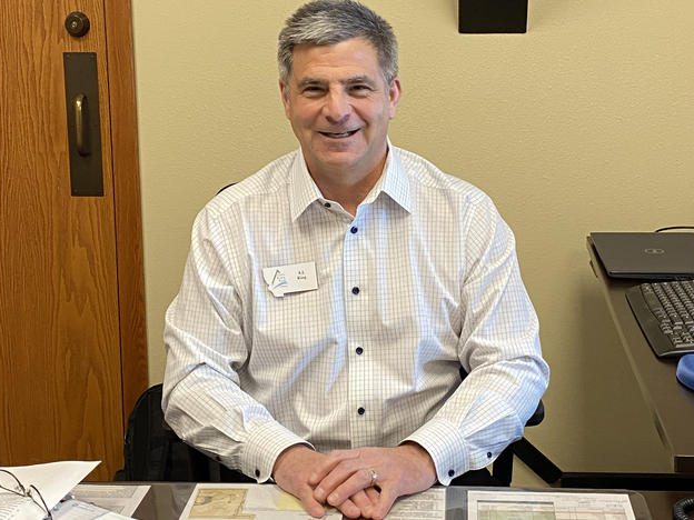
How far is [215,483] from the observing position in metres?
1.35

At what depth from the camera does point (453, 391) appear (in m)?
1.86

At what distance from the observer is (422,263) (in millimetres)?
1820

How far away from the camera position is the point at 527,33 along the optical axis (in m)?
2.40

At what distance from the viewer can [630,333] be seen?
5.78 ft

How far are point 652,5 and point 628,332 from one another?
0.99m

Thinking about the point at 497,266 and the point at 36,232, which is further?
the point at 36,232

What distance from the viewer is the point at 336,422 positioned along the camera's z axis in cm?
180

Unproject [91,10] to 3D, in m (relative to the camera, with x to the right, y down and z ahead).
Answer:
(-0.65, -0.64, 2.48)

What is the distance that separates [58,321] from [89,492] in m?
1.42

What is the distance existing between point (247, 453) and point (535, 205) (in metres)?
1.21

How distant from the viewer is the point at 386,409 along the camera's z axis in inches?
71.2

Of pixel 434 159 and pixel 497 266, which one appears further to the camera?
pixel 434 159

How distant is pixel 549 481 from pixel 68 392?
53.8 inches

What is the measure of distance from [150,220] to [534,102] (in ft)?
3.45

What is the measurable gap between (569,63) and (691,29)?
302 millimetres

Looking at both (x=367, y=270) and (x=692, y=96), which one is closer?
(x=367, y=270)

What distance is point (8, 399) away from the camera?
2727 mm

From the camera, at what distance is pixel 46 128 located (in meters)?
2.56

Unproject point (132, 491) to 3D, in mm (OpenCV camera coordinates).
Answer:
(-293, 317, 1327)

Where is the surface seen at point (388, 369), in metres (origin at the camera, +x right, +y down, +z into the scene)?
(0.08, 0.20, 1.81)
